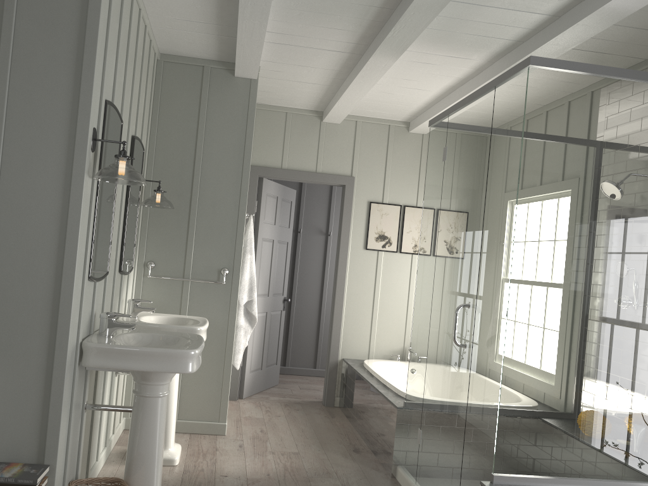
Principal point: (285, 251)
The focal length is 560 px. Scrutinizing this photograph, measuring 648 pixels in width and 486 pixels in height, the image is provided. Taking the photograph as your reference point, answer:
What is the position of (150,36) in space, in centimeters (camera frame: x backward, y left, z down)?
(-368, 88, -142)

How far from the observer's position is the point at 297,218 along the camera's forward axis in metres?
6.61

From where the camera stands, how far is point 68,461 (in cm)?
252

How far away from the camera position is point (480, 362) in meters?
2.69

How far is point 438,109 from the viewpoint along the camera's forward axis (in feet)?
15.3

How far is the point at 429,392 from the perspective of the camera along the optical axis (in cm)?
328

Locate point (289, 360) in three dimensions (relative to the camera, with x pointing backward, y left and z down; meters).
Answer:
(-6.58, -0.05, 1.28)

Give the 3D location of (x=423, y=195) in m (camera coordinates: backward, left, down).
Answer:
(-5.42, -1.34, -0.54)

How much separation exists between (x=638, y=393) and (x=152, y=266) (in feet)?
10.1

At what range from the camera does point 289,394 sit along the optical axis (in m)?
5.63

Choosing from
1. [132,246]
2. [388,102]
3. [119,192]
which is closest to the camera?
[119,192]

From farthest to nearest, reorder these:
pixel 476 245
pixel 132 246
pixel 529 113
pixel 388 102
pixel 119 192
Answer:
1. pixel 388 102
2. pixel 132 246
3. pixel 119 192
4. pixel 476 245
5. pixel 529 113

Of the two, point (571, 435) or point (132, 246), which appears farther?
point (132, 246)

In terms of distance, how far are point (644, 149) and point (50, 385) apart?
283cm

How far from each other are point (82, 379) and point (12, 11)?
1.67 meters

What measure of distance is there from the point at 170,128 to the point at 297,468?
8.40ft

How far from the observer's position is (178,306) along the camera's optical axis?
416cm

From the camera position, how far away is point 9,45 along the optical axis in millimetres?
2333

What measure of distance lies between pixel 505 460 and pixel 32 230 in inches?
89.8

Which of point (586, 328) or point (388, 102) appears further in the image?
point (388, 102)

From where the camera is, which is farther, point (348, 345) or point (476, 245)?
point (348, 345)

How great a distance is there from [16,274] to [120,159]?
66cm

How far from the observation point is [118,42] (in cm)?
278
